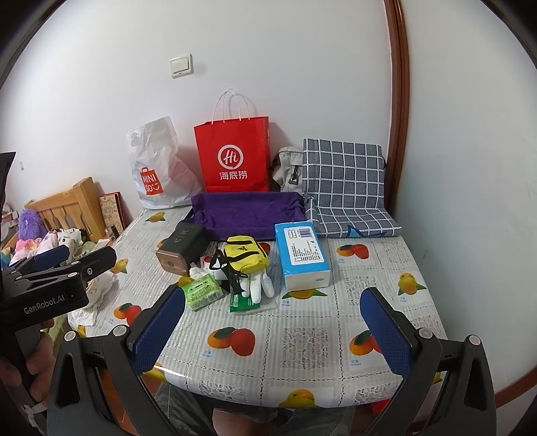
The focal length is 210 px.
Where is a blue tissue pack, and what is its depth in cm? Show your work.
Pixel: (304, 264)
Opposite edges: (279, 259), (322, 251)
Apparent size = √((322 - 279)² + (259 - 251)²) = 44 px
True size ≈ 8.7 cm
Distance = focal length · true size / apparent size = 210 · 8.7 / 44 = 41.5 cm
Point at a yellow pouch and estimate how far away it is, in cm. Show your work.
Pixel: (245, 255)
Opposite edges: (226, 257), (263, 250)
Apparent size = √((263 - 226)² + (257 - 250)²) = 38 px
True size ≈ 7.2 cm
Distance = focal length · true size / apparent size = 210 · 7.2 / 38 = 39.8 cm
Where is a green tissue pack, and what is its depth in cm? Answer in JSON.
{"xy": [204, 291], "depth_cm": 36.8}
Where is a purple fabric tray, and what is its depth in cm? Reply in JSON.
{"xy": [226, 214], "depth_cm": 63.8}
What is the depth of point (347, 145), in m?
0.586
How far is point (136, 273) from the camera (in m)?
0.438
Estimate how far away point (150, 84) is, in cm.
56.9
